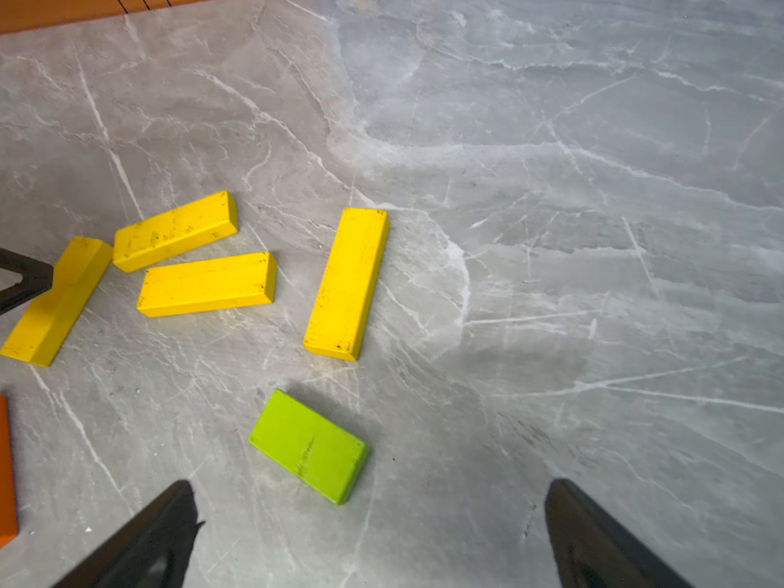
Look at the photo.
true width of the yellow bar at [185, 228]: 0.033 m
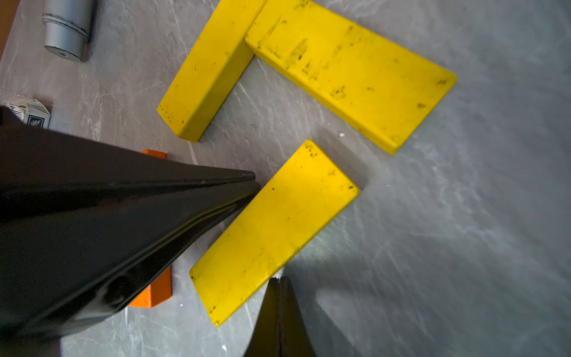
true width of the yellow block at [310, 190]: 0.029 m
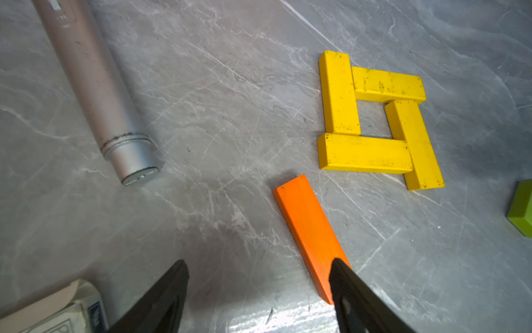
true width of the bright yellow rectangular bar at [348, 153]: 0.032 m
